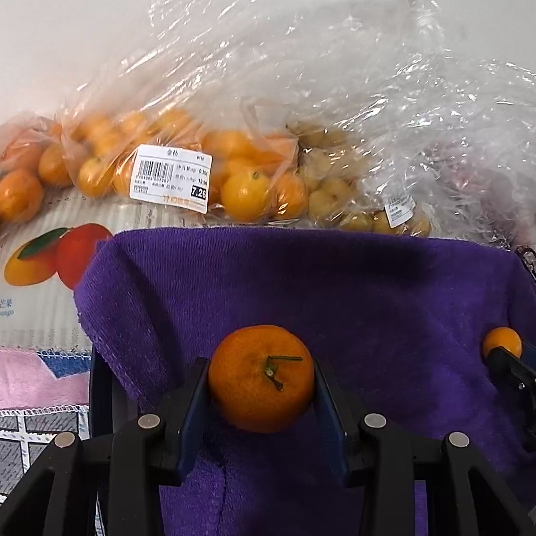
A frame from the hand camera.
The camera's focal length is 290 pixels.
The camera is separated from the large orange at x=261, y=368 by 9.4 centimetres.
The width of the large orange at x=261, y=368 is 3.7 centimetres.
